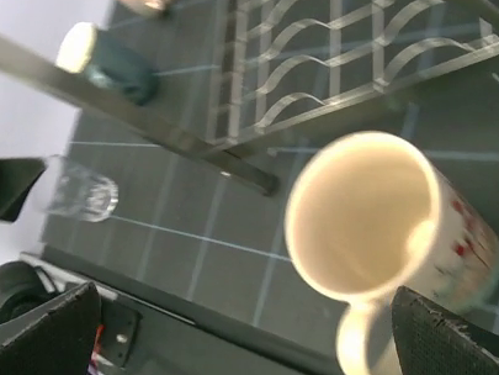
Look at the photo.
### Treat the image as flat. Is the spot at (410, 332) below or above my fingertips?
Below.

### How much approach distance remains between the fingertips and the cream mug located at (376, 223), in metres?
Around 0.137 meters.

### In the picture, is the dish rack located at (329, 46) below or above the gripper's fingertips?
Above.

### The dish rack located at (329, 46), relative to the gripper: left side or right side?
Right.

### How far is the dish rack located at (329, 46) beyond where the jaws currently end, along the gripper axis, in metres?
Around 0.367 meters.

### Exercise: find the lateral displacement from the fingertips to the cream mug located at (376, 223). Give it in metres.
Right: 0.087 meters.

